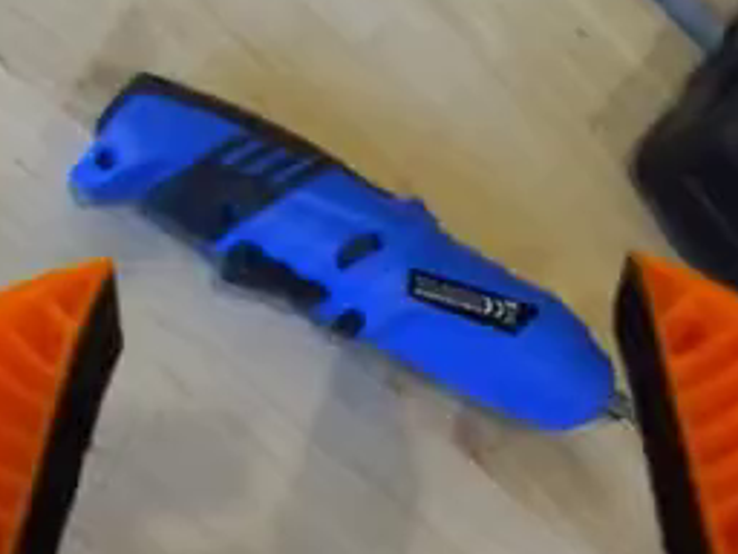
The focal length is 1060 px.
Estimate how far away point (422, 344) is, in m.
0.342
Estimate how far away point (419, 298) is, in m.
0.335
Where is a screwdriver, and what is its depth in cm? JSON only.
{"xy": [309, 235], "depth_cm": 33.0}
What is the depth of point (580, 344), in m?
0.353
